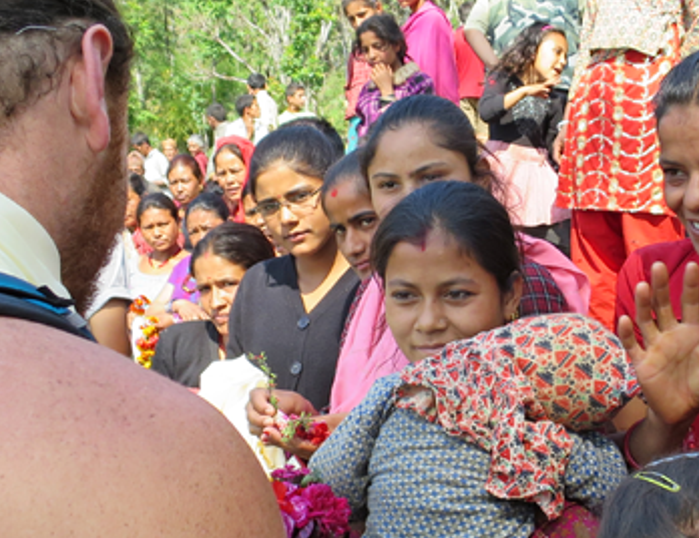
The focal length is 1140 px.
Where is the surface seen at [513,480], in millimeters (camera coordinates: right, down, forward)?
(331, 427, 2263)

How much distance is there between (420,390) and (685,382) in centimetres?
56

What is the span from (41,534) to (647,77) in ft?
14.3

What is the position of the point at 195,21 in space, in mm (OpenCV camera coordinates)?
(-5040, -8192, 38279)

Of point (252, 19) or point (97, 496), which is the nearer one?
point (97, 496)

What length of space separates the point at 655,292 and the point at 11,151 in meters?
1.51

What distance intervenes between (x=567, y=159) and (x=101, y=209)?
11.9ft

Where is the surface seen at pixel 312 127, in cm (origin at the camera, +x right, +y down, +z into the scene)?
(-15, -59, 475)

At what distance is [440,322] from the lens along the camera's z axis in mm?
2632

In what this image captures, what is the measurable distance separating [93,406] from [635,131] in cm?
397

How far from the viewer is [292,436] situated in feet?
9.41

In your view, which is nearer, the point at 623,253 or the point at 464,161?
the point at 464,161

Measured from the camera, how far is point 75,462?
106 centimetres

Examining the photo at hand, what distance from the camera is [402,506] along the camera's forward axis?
2.37m

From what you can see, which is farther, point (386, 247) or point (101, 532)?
point (386, 247)

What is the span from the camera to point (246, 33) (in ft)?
123

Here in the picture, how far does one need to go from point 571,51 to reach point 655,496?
4967 mm

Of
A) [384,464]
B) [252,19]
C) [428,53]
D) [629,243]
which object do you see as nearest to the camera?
[384,464]

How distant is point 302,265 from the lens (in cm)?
416

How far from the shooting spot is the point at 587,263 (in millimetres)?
4954

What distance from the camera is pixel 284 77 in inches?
1296

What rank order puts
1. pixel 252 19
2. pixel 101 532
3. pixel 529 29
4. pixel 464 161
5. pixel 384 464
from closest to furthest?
pixel 101 532, pixel 384 464, pixel 464 161, pixel 529 29, pixel 252 19

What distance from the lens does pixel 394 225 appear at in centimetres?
272
